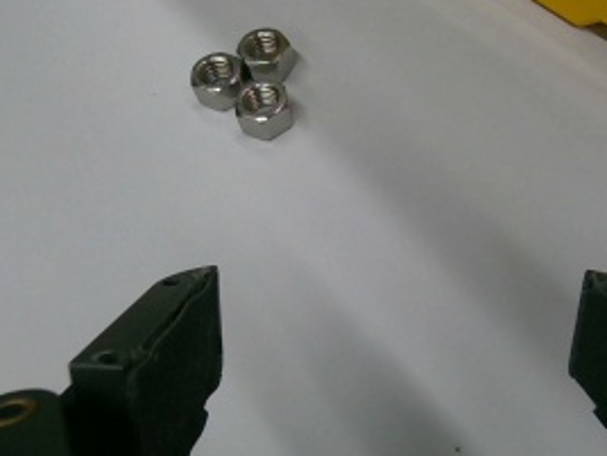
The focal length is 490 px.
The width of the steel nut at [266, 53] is 2 centimeters.
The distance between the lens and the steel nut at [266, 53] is 21 centimeters.
